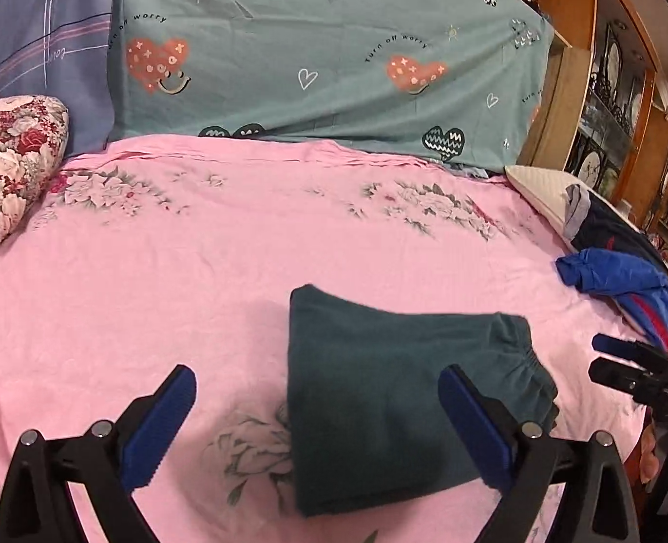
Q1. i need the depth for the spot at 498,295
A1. 15.2 inches

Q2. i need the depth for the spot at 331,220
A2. 17.3 inches

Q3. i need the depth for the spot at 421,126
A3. 28.1 inches

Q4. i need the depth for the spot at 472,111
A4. 28.6 inches

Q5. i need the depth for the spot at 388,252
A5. 16.0 inches

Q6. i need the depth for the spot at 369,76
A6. 23.2 inches

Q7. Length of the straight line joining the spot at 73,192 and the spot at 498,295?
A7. 28.3 inches

